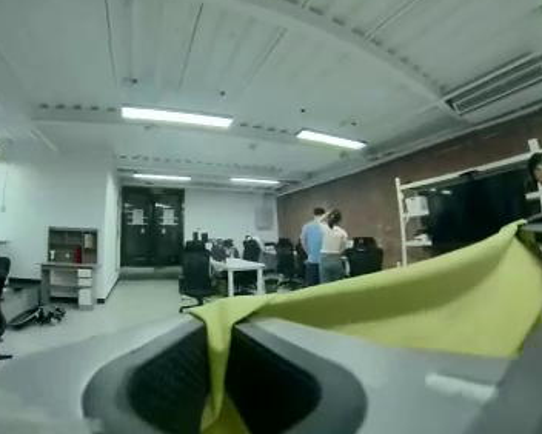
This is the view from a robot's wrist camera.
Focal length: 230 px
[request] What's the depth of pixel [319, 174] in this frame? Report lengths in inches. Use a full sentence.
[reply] Relative to the camera, pixel [319, 174] sits at a depth of 211.8 inches.
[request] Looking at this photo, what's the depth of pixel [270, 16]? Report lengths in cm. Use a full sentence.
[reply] The camera is separated from pixel [270, 16] by 126.5 centimeters.
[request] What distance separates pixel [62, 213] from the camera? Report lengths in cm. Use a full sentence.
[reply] The camera sees pixel [62, 213] at a depth of 273.4 centimeters.
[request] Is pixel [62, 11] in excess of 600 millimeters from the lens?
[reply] yes
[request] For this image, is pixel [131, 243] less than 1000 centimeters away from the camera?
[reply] yes
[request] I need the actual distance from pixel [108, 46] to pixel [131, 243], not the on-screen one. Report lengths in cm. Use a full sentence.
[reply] The segment joining pixel [108, 46] and pixel [131, 243] has a length of 378.8 centimeters.
